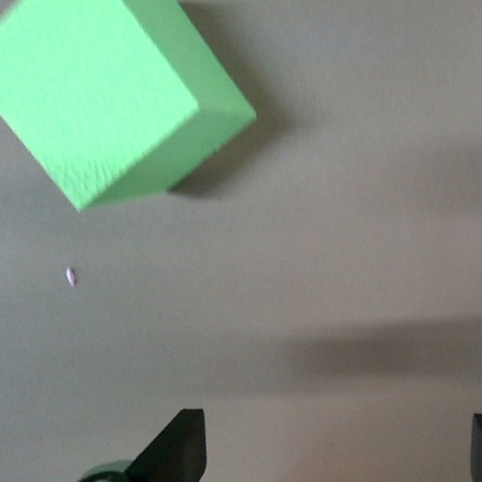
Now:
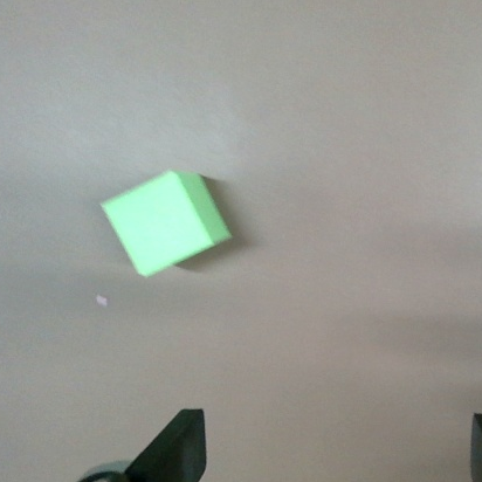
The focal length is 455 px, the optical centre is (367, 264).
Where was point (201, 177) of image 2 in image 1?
[177, 0]
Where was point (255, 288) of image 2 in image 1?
[321, 210]
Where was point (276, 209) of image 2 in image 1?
[335, 43]
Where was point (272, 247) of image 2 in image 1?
[338, 124]
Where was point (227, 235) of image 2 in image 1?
[247, 113]
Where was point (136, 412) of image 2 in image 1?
hidden
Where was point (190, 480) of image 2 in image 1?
on the gripper
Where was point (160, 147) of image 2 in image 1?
out of view
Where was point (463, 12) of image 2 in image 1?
out of view
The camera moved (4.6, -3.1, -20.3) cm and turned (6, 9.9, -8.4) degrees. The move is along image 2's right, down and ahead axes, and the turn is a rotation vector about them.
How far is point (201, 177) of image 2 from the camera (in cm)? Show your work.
Match in image 1: (177, 0)
Lens distortion: small
With the camera's turn undone = (177, 0) rotated by (-6, -9.9, 8.4) degrees = (132, 11)
Parallax in y = 11 − 177 = -166 px
Pixels from centre = 11 − 264 = -253 px
Depth = (focal length × move down − pixels from centre × move ahead) / parallax = (455 × (-3.1) − (-253) × (-20.3)) / (-166) = (-1410.5 − 5135.9) / (-166) = -6546.4 / (-166) = 39.4 cm
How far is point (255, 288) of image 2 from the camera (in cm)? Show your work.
Match in image 1: (321, 210)
Lens distortion: small
With the camera's turn undone = (321, 210) rotated by (-6, -9.9, 8.4) degrees = (245, 245)
Parallax in y = 245 − 288 = -43 px
Pixels from centre = 245 − 264 = -19 px
Depth = (focal length × move down − pixels from centre × move ahead) / parallax = (455 × (-3.1) − (-19) × (-20.3)) / (-43) = (-1410.5 − 385.7) / (-43) = -1796.2 / (-43) = 41.8 cm
